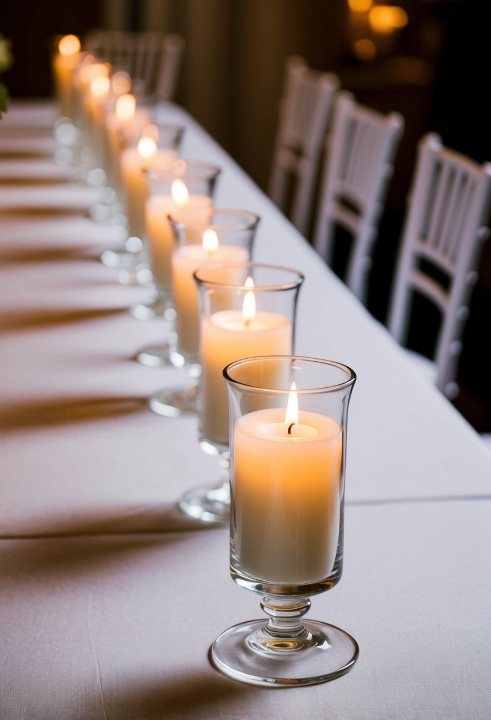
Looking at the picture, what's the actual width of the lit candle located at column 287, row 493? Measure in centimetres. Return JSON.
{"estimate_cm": 6.6}

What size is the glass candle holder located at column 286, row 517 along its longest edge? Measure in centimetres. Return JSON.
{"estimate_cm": 20.5}

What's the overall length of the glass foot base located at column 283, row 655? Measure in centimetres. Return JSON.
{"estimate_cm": 9.1}

